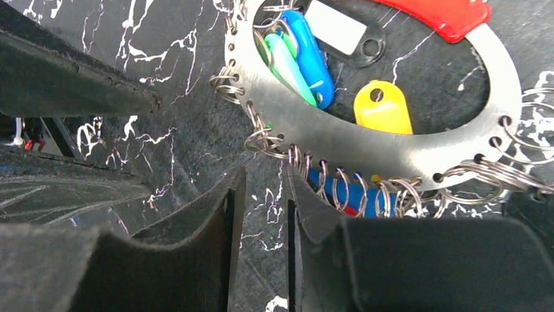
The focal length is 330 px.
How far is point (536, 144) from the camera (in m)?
0.118
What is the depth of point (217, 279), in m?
0.089
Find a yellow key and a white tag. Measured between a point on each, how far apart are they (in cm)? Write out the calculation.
Yellow key: pixel (381, 115), depth ≈ 14.1 cm
White tag: pixel (337, 29), depth ≈ 14.9 cm
Gap in the image plane ≈ 4.3 cm
Depth gap = 14.9 - 14.1 = 0.8 cm
Total distance = sqrt(gap in the image plane^2 + depth gap^2) = sqrt(4.3^2 + 0.8^2) = 4.4 cm
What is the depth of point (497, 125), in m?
0.119
